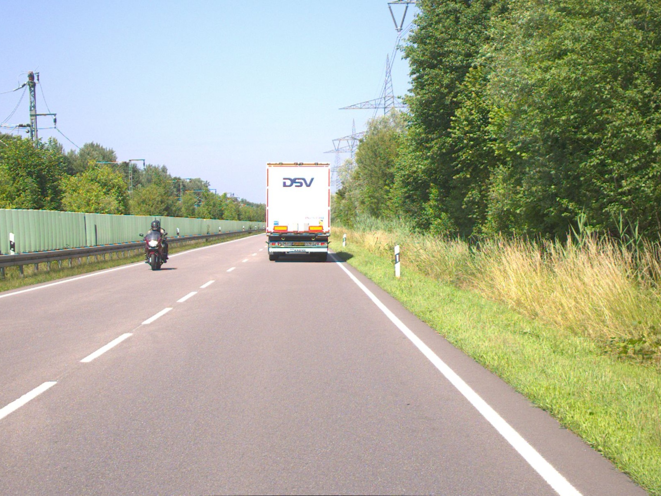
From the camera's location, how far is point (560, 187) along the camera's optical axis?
1259 inches

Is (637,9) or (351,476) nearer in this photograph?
(351,476)

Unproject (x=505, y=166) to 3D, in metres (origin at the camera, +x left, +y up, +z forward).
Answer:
(-5.26, 2.42, 42.45)

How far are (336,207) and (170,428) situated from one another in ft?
148

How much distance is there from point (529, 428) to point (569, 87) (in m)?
19.1

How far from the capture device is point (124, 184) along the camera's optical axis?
77108mm

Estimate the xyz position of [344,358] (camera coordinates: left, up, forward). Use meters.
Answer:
(-0.16, -1.25, 16.10)

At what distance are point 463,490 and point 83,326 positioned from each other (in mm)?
13375

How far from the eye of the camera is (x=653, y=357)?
1524 centimetres

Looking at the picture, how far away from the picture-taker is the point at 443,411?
11.7m

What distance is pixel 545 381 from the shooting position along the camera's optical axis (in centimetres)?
1324

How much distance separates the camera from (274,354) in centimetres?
1658

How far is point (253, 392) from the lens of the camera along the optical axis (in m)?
12.9

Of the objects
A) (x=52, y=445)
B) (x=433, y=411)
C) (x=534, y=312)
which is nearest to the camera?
(x=52, y=445)

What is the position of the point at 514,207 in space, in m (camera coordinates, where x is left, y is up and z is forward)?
(-5.11, 1.11, 39.43)

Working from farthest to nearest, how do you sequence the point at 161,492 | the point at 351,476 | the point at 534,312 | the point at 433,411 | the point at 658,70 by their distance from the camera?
1. the point at 658,70
2. the point at 534,312
3. the point at 433,411
4. the point at 351,476
5. the point at 161,492

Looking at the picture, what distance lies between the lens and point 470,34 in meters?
44.1

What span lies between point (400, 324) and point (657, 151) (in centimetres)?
741

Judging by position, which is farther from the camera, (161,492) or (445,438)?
(445,438)

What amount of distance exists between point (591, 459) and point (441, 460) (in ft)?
3.31

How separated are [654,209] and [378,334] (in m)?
8.39

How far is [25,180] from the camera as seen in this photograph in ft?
174

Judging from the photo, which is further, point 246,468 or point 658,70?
point 658,70
